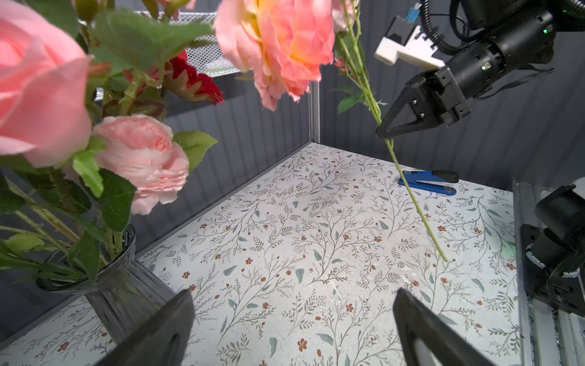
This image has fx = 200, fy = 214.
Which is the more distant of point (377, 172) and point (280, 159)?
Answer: Point (280, 159)
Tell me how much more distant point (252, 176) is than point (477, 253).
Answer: ~36.0 centimeters
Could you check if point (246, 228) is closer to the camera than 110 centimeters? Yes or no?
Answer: Yes
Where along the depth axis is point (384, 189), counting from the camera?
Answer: ~65.2 centimeters
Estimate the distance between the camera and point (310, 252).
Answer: ~48.7 centimeters
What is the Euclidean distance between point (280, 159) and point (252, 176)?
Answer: ~15.8 centimeters
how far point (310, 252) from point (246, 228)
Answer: ~19.4 centimeters
